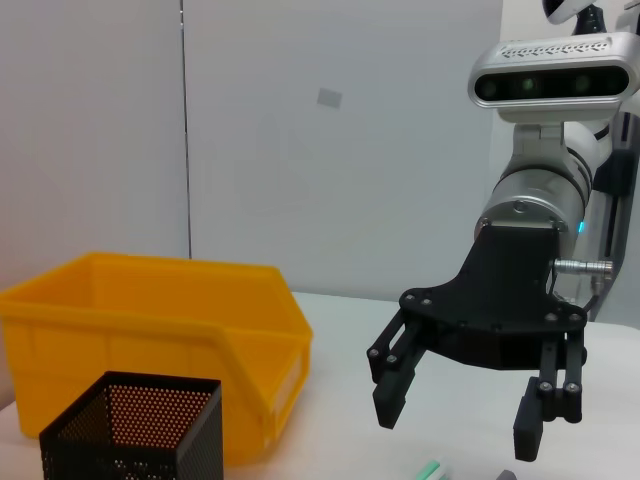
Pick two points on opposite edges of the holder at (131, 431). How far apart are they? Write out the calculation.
Actual span ≈ 9.4 cm
Edges: (47, 425), (223, 425)
Span in pixels = 223 - 47 = 176 px
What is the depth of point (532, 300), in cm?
30.7
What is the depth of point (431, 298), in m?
0.324
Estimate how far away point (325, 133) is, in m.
0.778
